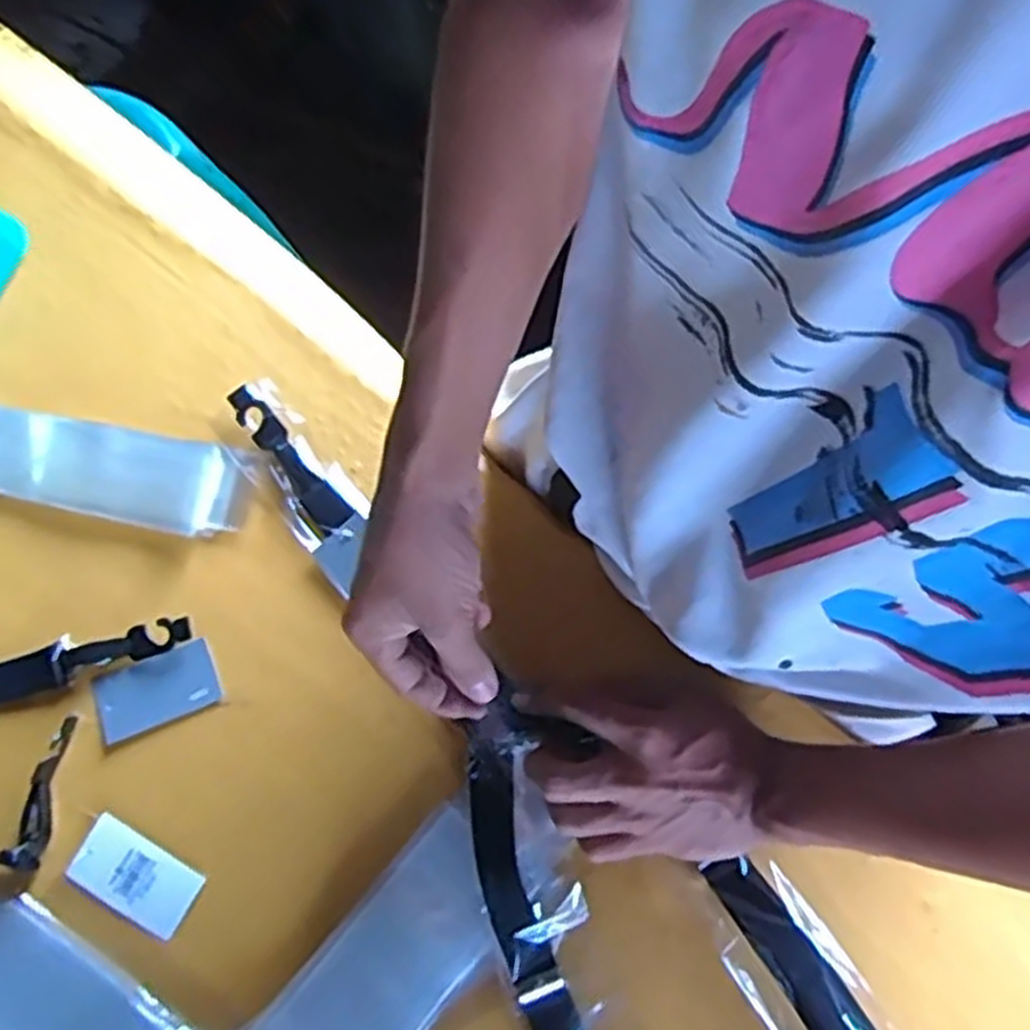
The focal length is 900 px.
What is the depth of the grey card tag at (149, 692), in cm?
53.8
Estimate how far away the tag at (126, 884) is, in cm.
51.6
